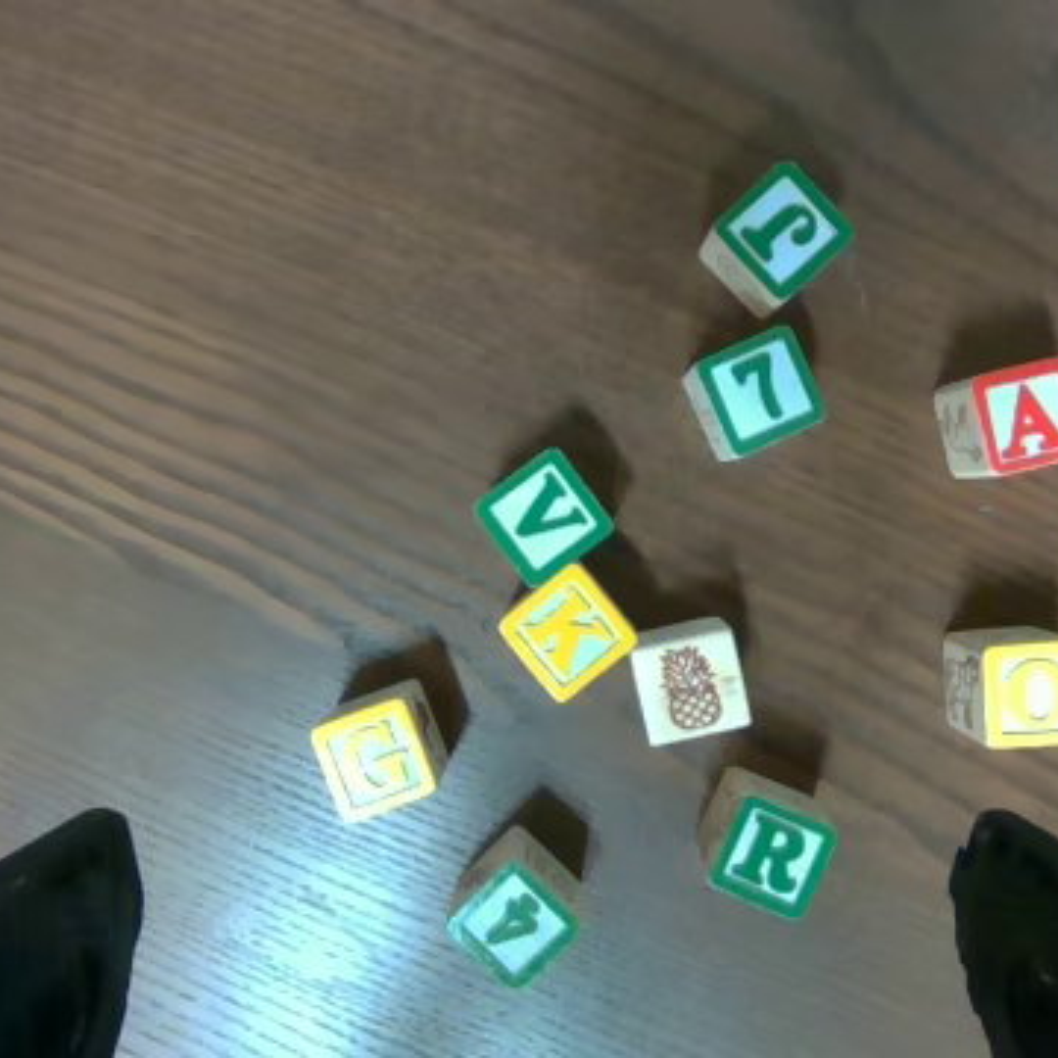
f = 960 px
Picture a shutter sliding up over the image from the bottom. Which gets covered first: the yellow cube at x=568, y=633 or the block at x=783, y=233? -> The yellow cube
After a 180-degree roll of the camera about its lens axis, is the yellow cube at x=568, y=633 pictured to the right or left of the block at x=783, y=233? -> Right
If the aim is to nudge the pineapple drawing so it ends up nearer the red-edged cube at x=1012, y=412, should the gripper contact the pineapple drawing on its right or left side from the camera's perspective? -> Left
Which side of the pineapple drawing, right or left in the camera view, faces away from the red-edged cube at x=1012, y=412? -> Left
